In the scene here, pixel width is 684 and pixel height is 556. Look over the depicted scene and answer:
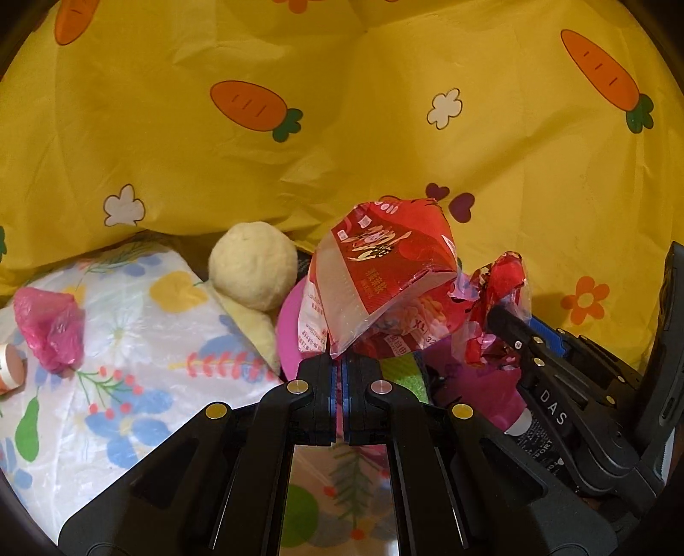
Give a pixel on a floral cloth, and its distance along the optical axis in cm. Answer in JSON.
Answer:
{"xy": [141, 334], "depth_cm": 22.2}

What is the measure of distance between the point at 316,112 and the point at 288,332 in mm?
388

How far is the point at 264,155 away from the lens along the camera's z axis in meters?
0.417

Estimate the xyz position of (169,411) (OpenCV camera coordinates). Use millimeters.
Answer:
(-154, 126, 174)

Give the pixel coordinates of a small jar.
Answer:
[9,368]

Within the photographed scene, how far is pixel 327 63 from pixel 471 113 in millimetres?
253

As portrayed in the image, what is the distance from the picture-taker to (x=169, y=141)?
28.0 cm

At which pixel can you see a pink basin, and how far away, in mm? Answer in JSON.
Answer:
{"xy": [289, 325], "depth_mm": 205}

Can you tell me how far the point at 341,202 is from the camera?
19.88 inches

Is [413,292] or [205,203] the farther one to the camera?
[205,203]

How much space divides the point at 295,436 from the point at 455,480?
0.048 meters

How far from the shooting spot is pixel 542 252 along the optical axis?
0.958 feet

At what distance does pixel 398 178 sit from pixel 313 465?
1.291ft

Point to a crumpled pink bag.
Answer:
[49, 329]

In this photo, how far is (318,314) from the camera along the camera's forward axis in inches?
4.54

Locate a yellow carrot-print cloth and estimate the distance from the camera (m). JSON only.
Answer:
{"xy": [342, 128], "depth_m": 0.429}

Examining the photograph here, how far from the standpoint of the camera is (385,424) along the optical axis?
6.8cm

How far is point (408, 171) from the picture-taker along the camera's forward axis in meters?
0.373

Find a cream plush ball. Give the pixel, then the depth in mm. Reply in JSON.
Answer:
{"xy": [252, 265], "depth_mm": 345}

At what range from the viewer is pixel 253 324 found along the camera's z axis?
0.369 m

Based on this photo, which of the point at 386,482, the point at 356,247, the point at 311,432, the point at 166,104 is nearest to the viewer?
the point at 311,432

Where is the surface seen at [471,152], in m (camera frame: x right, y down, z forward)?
(0.185, -0.166, 0.300)

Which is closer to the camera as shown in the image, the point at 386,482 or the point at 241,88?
the point at 386,482
